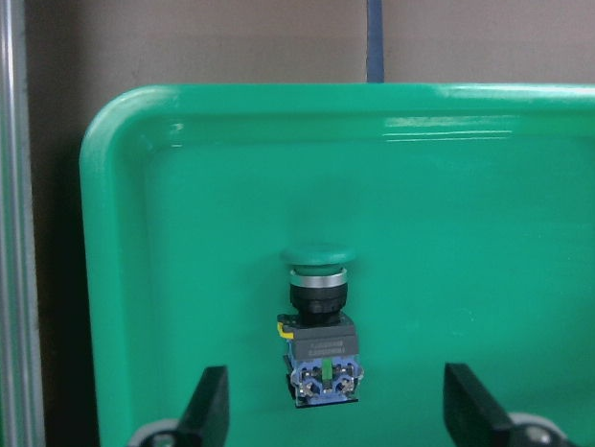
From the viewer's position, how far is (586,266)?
0.911ft

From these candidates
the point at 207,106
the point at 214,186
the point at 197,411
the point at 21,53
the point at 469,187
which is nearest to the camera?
the point at 197,411

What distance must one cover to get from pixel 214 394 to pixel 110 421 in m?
0.107

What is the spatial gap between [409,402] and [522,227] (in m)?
0.126

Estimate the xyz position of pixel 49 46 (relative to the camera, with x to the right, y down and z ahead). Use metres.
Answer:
(-0.115, -0.082, 0.205)

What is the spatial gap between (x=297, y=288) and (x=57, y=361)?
11.7 cm

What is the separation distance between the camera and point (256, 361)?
24.6 cm

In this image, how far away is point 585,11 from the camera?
0.275 meters

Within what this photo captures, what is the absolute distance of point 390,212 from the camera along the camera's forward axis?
0.255m

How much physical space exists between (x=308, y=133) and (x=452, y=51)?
10.5 centimetres

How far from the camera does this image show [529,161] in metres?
0.266

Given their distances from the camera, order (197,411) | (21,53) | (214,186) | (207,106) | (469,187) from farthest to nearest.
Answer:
(469,187)
(214,186)
(207,106)
(21,53)
(197,411)

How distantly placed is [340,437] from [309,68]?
0.692ft

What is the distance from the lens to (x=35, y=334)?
0.172 m

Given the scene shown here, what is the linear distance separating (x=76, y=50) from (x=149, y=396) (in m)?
0.179

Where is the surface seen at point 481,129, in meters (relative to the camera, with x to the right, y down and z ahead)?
(0.107, -0.054, 0.255)

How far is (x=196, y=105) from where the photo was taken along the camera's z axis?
20.7 centimetres

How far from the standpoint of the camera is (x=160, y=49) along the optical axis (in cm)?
23.4

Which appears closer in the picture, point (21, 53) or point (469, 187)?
point (21, 53)

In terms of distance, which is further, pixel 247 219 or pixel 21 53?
pixel 247 219

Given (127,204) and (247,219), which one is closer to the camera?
(127,204)

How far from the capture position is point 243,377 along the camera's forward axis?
245mm

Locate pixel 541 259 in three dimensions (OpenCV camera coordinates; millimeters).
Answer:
(152, 22, 272)
